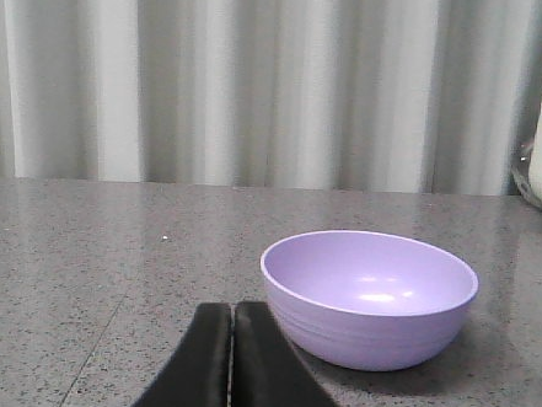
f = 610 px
**Q: distance between the surface at x=224, y=289 and the surface at x=382, y=118?**
Just about 39.8 cm.

**How far does the surface at x=274, y=389 lie from the point of view of this shot?**
The depth is 8.5 cm.

**What's the depth to the surface at x=132, y=363?**
38.4 cm.

